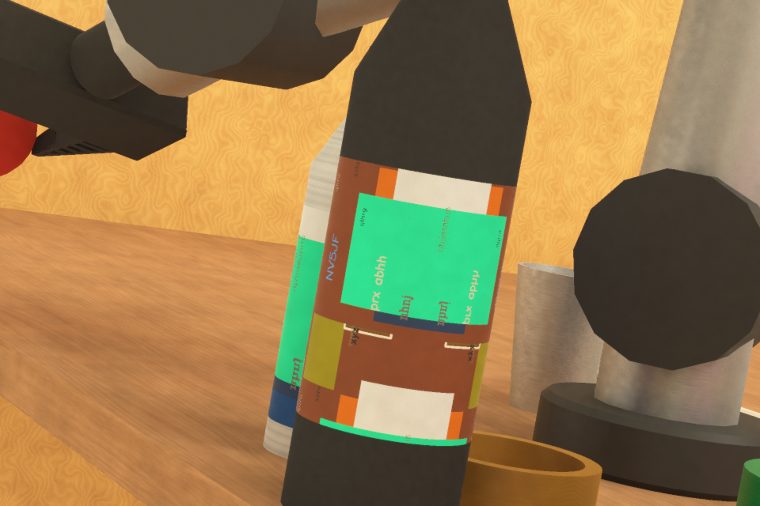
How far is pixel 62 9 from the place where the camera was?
196.3 cm

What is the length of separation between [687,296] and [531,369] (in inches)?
8.40

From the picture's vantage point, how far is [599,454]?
1.010 meters

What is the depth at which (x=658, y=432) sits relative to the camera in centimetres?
99.8

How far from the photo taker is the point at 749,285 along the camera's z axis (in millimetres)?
991

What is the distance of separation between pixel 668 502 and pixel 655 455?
29 millimetres

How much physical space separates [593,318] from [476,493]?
0.187m

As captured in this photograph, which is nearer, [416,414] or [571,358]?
[416,414]

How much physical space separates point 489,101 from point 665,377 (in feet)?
0.964

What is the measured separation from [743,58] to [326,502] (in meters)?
0.363

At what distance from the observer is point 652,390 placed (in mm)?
1027

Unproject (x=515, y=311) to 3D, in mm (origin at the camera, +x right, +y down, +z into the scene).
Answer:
(85, 37, 1214)

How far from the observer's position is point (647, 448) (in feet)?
3.278

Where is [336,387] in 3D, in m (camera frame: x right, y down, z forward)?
(-0.018, 0.055, 0.794)

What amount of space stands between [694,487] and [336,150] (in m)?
0.263

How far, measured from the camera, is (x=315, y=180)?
921mm

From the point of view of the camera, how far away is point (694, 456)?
99.8cm

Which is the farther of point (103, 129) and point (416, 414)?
point (103, 129)

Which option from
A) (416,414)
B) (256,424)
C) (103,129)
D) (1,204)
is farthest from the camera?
(1,204)

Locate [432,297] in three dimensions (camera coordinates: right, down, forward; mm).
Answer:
(21, 18, 785)

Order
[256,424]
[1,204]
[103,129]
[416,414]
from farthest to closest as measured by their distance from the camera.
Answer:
[1,204] > [103,129] > [256,424] > [416,414]

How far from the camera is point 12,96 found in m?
1.123
